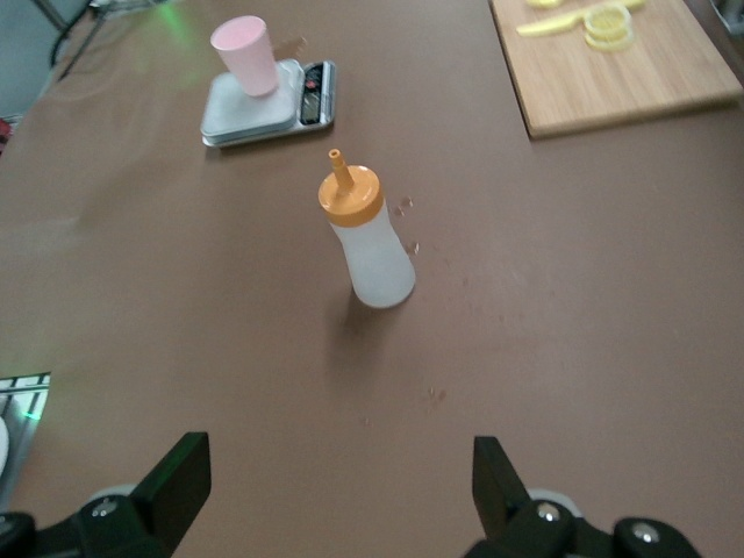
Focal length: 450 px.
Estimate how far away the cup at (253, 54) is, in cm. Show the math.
True span ≈ 6.7 cm
Edges: (224, 63), (271, 50)
Span in the image = sqrt((271 - 224)^2 + (63 - 50)^2) = 49 px
Distance from the camera = focal length * true span / span in the image = 450 * 6.7 / 49 = 61.5 cm
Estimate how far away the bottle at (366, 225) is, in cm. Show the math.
True span ≈ 4.7 cm
Edges: (338, 237), (388, 217)
Span in the image = sqrt((388 - 338)^2 + (237 - 217)^2) = 54 px
Distance from the camera = focal length * true span / span in the image = 450 * 4.7 / 54 = 39.2 cm
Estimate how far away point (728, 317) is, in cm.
41.4
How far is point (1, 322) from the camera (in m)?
0.60
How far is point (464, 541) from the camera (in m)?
0.37
